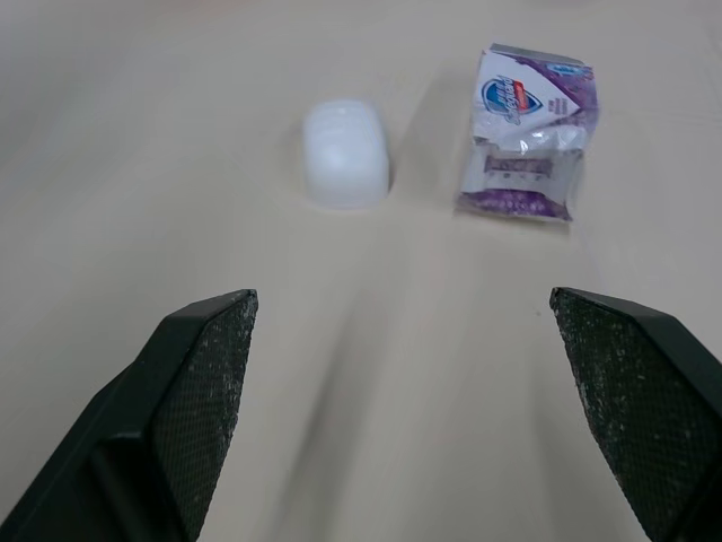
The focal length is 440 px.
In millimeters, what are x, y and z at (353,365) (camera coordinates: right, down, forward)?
(-3, 36, 171)

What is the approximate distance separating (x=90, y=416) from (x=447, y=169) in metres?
0.215

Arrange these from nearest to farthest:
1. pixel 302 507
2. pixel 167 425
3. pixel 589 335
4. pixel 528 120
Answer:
1. pixel 167 425
2. pixel 589 335
3. pixel 302 507
4. pixel 528 120

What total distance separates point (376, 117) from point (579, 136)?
0.098 m

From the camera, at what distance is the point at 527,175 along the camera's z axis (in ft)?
0.662

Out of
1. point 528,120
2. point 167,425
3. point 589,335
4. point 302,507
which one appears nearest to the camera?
point 167,425

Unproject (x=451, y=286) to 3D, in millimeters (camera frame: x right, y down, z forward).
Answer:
(39, 6, 195)

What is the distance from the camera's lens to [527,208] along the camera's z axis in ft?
0.687

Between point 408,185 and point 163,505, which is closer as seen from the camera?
point 163,505

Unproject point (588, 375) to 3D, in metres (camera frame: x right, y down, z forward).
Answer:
(0.045, 0.020, 0.088)

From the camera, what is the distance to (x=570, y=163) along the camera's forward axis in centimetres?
19.6

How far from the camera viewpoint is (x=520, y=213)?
21.1 cm

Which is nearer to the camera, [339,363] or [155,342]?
[155,342]

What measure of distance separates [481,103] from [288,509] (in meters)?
0.181

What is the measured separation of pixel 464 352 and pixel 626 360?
99 mm

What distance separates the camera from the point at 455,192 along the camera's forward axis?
0.232 m

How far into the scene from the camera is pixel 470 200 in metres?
0.215

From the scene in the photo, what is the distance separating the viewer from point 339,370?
17.0 cm

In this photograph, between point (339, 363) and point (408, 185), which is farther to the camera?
point (408, 185)

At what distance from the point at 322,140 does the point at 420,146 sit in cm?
6.8

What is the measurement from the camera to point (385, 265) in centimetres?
20.3

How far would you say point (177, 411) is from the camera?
0.207 feet

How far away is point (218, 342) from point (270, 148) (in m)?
0.197
